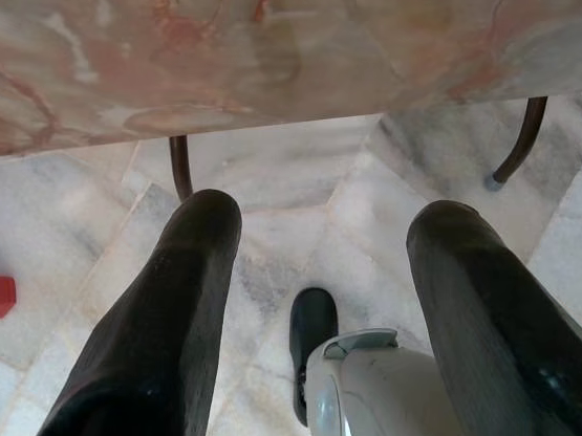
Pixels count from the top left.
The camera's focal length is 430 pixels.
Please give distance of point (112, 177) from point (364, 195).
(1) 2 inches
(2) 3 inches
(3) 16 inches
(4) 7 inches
(3)
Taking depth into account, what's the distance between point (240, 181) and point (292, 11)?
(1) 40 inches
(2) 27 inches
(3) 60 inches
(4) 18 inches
(4)
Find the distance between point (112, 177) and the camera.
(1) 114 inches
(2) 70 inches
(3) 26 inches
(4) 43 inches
(3)
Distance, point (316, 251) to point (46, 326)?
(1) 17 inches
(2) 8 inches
(1)
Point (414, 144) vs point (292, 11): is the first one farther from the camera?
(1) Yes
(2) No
(1)
